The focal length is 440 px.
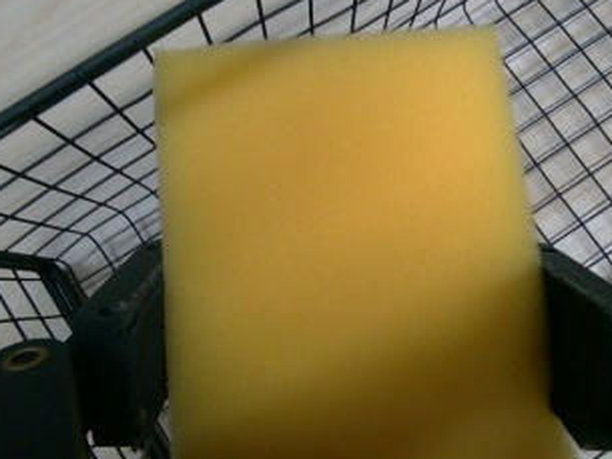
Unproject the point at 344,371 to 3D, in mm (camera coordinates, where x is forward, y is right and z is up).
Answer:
(75, 6, -25)

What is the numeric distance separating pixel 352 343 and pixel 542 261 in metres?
0.040

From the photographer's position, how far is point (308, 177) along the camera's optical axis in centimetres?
7.9

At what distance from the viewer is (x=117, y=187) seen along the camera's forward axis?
15.5 centimetres

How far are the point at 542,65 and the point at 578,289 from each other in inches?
4.65

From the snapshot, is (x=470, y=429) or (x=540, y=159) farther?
(x=540, y=159)

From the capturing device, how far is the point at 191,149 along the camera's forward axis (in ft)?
0.258

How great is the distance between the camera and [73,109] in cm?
16.0

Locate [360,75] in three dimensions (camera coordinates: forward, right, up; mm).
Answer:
(81, 10, 29)

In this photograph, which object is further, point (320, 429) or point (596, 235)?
point (596, 235)

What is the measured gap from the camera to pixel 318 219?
3.06 inches

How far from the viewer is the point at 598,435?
69 millimetres

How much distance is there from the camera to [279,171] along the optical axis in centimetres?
7.9

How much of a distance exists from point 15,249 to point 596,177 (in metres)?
0.207

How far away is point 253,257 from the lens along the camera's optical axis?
77 mm

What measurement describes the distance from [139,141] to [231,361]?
110mm

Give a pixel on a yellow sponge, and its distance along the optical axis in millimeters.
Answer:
[342,263], 77 millimeters

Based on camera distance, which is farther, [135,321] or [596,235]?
[596,235]
